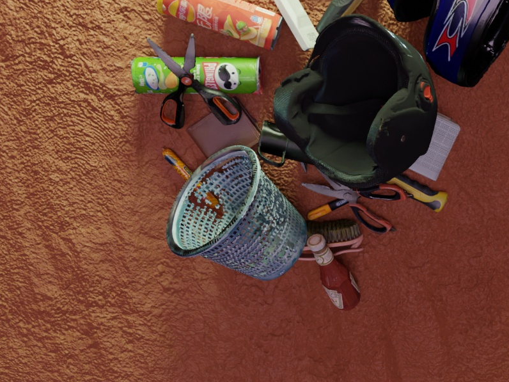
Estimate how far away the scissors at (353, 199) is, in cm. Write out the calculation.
Edges: (302, 184), (407, 197)
Physical size parallel to the image plane ≈ 20.9 cm
Size in pixels = √((407 - 302)² + (197 - 184)²) = 106 px
Focal length ≈ 590 px
Depth = focal length · physical size / size in pixels = 590 · 20.9 / 106 = 116.3 cm
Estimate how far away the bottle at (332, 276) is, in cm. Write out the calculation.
Edges: (311, 235), (353, 308)
Physical size parallel to the image plane ≈ 16.7 cm
Size in pixels = √((353 - 311)² + (308 - 235)²) = 84 px
Depth = focal length · physical size / size in pixels = 590 · 16.7 / 84 = 117.3 cm
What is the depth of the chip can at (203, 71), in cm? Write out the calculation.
Edges: (131, 75), (259, 75)
Physical size parallel to the image plane ≈ 23.8 cm
Size in pixels = 259 - 131 = 128 px
Depth = focal length · physical size / size in pixels = 590 · 23.8 / 128 = 109.7 cm
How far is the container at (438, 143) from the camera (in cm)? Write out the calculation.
Edges: (449, 118), (422, 176)
Physical size parallel to the image plane ≈ 12.0 cm
Size in pixels = √((449 - 422)² + (176 - 118)²) = 64 px
Depth = focal length · physical size / size in pixels = 590 · 12.0 / 64 = 110.6 cm
